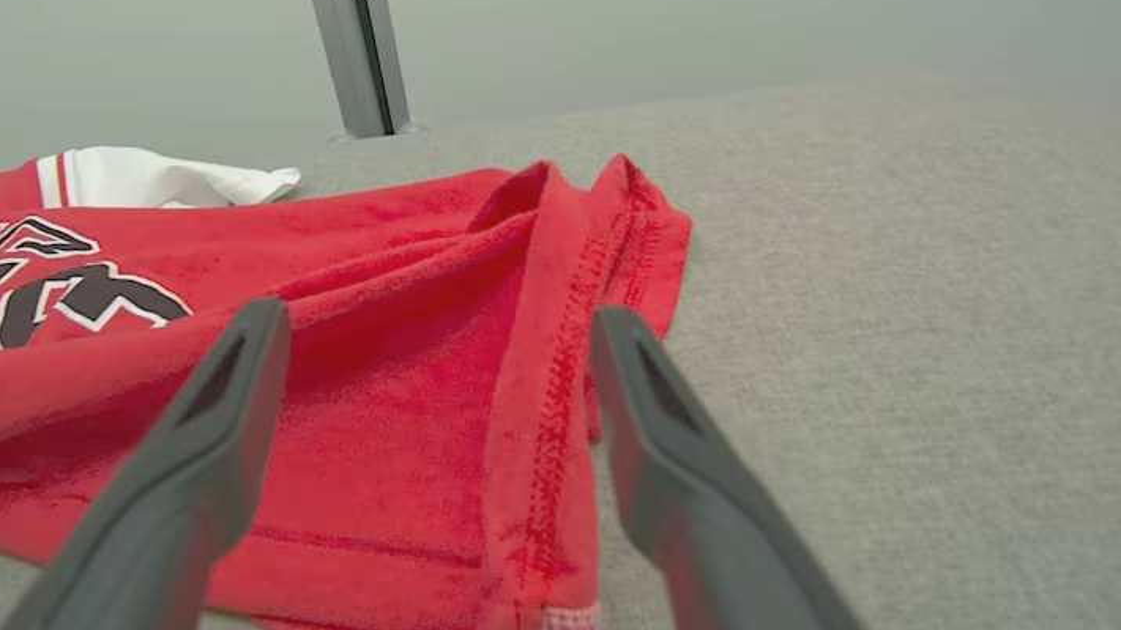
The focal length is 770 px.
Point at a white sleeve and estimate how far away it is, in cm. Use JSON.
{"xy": [106, 175], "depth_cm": 35.7}
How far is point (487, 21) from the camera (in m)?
0.674
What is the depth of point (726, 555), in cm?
7.1
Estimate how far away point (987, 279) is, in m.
0.249
